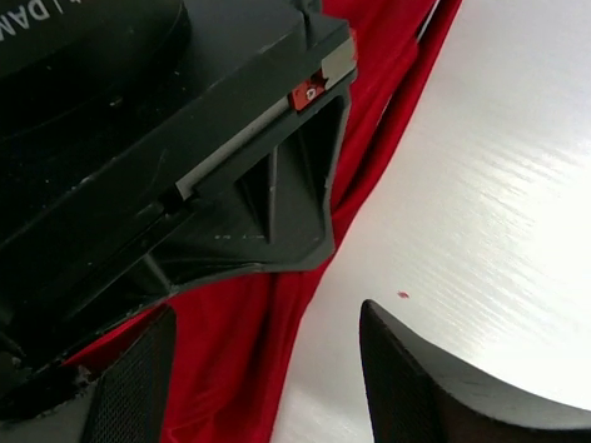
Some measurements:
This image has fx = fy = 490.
The distance separating the black motor housing @ (x=112, y=137) and the spot at (x=415, y=225) is roughly 131 millimeters.
The depth of the black motor housing @ (x=112, y=137) is 75 millimeters.
The spot at (x=415, y=225) is at a depth of 184 millimeters.
Comparing the spot at (x=112, y=125) and the spot at (x=562, y=98), the smaller distance from the camera belongs to the spot at (x=112, y=125).
A string stretched from the spot at (x=481, y=307) to the spot at (x=11, y=18) would measure 164 millimeters.
